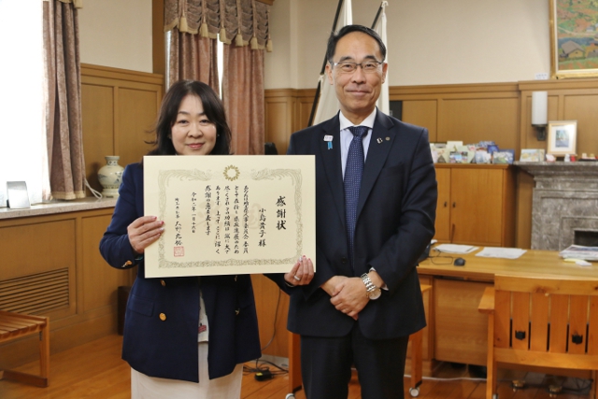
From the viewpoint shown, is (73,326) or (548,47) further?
(548,47)

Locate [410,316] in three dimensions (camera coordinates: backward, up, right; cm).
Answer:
(-174, -33, 32)

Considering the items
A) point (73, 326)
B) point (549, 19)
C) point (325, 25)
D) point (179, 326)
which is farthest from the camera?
point (325, 25)

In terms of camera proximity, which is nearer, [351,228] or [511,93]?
[351,228]

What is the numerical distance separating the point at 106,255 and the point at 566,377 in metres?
3.04

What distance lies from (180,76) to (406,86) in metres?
2.60

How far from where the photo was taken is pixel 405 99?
6.95m

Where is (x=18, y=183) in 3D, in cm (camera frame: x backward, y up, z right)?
(-411, 11, -189)

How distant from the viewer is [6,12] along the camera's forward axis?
14.0 ft

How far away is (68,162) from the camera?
4.50m

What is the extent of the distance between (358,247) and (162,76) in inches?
172

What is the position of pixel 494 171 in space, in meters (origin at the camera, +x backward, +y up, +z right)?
(-5.99, 0.28, 1.92)

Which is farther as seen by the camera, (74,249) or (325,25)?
(325,25)

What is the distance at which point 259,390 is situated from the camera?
3.48 metres

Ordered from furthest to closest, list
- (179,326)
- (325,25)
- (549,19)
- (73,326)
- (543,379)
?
1. (325,25)
2. (549,19)
3. (73,326)
4. (543,379)
5. (179,326)

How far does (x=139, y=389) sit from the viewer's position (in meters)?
1.75

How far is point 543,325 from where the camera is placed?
2727 mm

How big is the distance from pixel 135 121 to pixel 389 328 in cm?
422

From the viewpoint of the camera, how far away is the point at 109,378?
12.2 feet

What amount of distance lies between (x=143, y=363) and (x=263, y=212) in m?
0.54

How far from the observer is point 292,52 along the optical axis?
741cm

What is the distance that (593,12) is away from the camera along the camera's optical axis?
5.89 m

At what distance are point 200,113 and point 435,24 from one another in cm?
564
